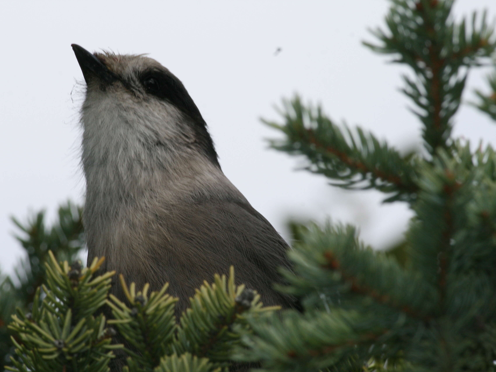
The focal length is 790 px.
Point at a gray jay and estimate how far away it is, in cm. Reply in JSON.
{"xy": [164, 187], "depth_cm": 28.8}
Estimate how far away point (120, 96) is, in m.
0.313
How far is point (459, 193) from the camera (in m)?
0.160
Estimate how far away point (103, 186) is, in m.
0.292
